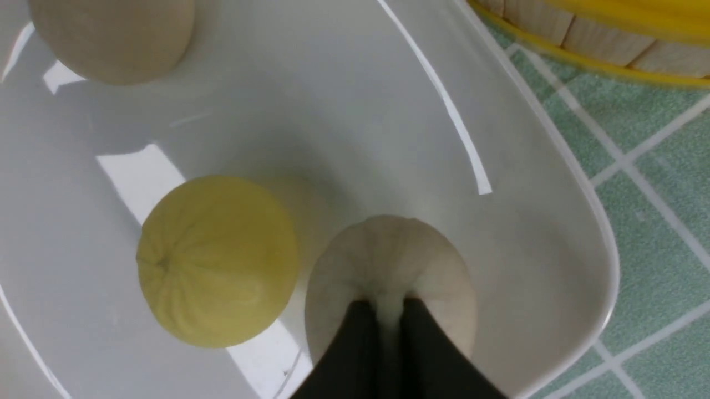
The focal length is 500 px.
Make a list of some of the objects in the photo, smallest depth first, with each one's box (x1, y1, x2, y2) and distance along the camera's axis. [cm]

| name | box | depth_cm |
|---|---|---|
| yellow woven basket | [469, 0, 710, 87] | 10.4 |
| white plastic tray | [0, 0, 619, 399] | 16.0 |

